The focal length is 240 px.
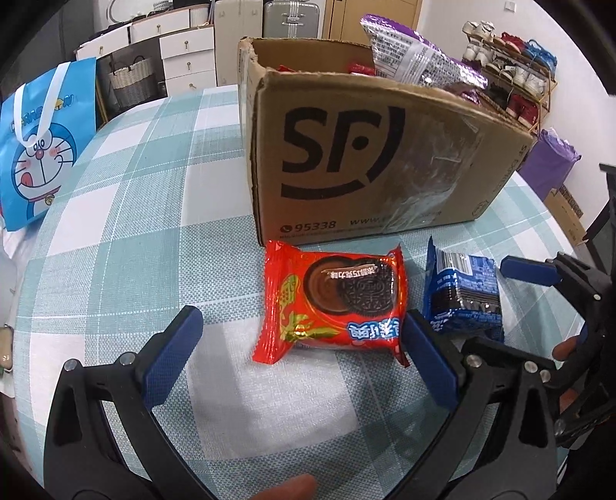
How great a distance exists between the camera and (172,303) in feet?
0.39

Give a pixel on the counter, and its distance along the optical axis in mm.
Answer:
(127, 215), 153 mm

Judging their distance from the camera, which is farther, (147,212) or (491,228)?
(491,228)

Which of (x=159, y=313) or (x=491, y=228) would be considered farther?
(x=491, y=228)

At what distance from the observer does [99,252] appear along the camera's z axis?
130 millimetres

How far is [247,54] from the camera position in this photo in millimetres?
94

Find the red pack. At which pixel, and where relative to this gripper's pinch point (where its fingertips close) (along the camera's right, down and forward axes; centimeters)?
(335, 304), offset (1.5, -0.7, -3.0)

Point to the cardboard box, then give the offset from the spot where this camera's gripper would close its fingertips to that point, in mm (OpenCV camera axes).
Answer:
(366, 154), offset (29, -73, -34)

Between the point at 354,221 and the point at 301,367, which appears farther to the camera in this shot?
the point at 354,221

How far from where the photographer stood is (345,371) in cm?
10.6

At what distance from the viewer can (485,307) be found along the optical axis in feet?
0.33

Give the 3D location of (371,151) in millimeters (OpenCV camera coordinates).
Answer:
(31, -39, 96)

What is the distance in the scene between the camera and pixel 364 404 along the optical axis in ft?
0.31

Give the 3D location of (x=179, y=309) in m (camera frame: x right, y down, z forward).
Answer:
(-0.068, 0.038, 0.117)

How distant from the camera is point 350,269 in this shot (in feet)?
0.36

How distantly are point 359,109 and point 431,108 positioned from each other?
0.111 ft

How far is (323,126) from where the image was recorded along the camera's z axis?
0.271 feet

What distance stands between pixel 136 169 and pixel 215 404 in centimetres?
22.0

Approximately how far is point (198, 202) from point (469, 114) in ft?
0.60

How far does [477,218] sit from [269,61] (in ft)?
0.81
